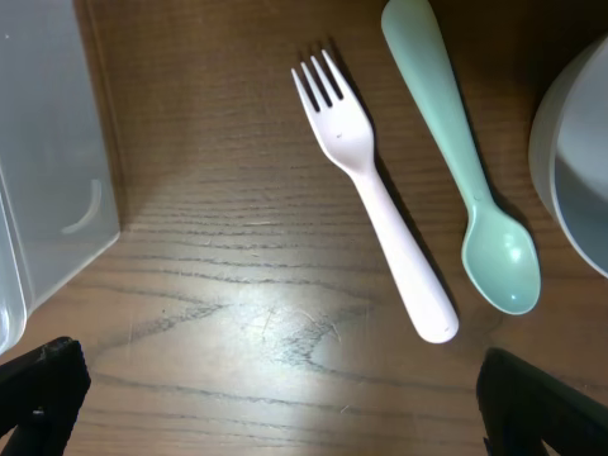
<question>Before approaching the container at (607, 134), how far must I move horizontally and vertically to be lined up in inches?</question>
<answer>5.9 inches right, 1.3 inches up</answer>
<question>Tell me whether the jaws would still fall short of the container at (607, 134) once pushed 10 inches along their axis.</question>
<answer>No</answer>
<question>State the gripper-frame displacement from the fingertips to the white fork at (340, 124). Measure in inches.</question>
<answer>1.2 inches right, 1.3 inches up, 5.0 inches forward</answer>
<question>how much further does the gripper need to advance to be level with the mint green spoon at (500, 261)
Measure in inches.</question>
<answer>4.1 inches</answer>
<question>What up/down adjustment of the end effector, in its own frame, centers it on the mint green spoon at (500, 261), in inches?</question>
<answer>1.1 inches down</answer>
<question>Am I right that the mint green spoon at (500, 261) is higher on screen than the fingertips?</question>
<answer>Yes</answer>
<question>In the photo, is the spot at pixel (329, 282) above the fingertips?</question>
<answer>Yes</answer>
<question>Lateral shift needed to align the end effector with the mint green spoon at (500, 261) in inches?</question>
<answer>4.3 inches right</answer>
